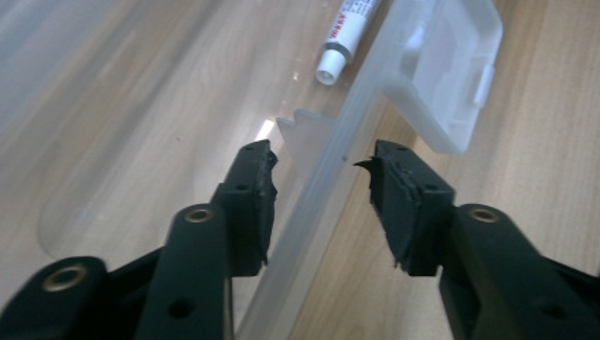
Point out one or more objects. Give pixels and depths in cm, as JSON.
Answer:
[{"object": "small white tube", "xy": [347, 36], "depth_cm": 18.5}]

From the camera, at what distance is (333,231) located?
166mm

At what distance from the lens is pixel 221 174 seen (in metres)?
0.187

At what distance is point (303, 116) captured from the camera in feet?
0.634

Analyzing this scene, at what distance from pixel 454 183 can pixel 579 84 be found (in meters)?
0.097

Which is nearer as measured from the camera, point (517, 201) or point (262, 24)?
point (517, 201)

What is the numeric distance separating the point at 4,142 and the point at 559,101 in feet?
1.204

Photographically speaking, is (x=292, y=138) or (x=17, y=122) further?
(x=17, y=122)

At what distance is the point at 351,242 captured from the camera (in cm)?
16.2

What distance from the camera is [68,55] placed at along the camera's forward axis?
0.246 m

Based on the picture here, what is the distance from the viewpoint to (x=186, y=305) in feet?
0.170

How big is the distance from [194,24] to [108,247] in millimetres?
172

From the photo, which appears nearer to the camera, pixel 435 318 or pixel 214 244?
pixel 214 244

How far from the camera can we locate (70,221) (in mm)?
191

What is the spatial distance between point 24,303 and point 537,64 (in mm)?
248

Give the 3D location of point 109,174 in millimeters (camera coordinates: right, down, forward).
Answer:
(-124, 3, 199)

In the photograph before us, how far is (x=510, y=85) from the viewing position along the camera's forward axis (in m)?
0.182

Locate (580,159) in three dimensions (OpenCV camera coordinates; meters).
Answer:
(0.148, -0.006, 0.161)
